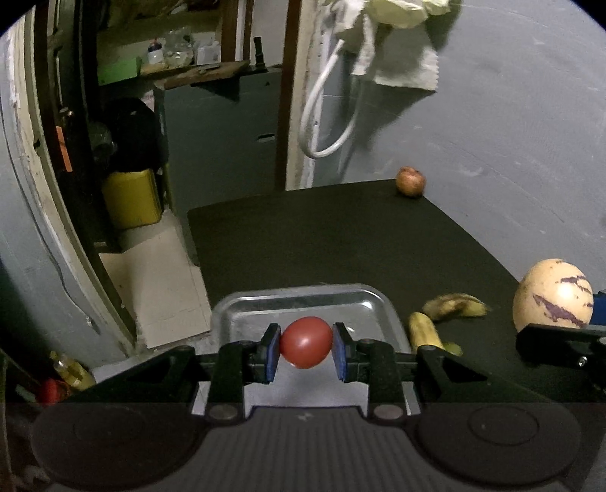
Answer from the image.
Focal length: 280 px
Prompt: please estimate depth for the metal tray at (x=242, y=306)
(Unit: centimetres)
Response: 30.7

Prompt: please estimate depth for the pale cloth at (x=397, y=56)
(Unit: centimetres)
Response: 43.2

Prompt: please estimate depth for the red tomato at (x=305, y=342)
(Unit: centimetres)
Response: 15.1

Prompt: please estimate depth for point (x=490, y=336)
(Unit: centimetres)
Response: 31.4

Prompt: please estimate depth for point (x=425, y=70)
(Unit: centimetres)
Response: 43.0

